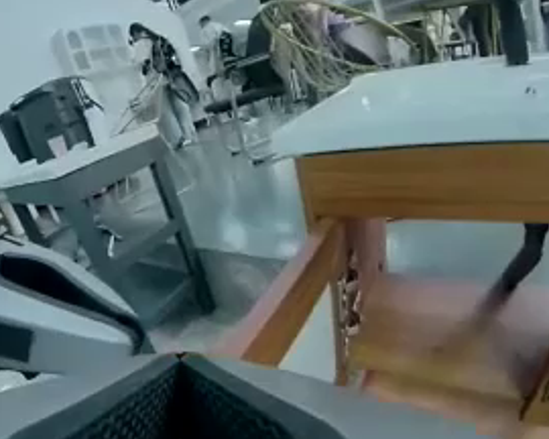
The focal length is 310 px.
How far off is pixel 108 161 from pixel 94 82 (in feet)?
10.764

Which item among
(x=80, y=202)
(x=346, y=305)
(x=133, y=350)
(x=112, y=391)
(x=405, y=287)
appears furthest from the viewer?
(x=80, y=202)

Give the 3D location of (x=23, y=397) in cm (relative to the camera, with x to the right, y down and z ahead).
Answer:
(-5.8, 4.6, 5.3)

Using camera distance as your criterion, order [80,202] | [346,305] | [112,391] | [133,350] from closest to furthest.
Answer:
[112,391] < [133,350] < [346,305] < [80,202]

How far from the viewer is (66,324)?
0.347ft

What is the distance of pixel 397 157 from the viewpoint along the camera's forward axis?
0.932ft

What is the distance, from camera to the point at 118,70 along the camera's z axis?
11.302 ft

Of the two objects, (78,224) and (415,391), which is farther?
(78,224)

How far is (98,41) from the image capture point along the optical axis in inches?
122.58

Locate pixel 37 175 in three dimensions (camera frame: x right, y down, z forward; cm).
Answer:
(-65.8, -12.2, 68.4)

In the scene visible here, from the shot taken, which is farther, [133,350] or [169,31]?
[169,31]

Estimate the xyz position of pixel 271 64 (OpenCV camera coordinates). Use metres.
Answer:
(0.017, -0.964, 1.810)

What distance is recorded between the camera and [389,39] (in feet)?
5.239

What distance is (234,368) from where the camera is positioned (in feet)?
0.312

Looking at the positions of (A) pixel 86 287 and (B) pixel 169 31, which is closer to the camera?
(A) pixel 86 287

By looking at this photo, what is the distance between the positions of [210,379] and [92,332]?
0.062 m

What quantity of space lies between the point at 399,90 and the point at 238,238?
811mm

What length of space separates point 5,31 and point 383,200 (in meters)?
3.829

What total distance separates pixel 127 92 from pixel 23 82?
56.94 inches

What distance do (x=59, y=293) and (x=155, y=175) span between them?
0.869 meters

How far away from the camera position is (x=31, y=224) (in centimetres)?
104.9

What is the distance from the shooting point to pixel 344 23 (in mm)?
1522

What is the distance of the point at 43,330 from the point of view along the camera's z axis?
0.097 m
